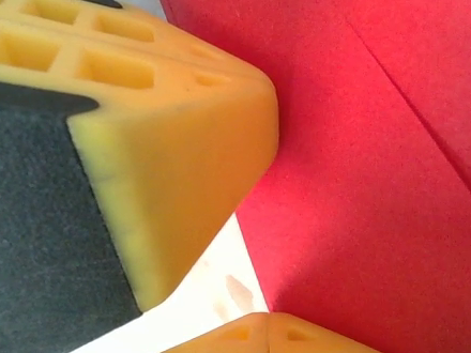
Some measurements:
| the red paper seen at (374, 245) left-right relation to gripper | right |
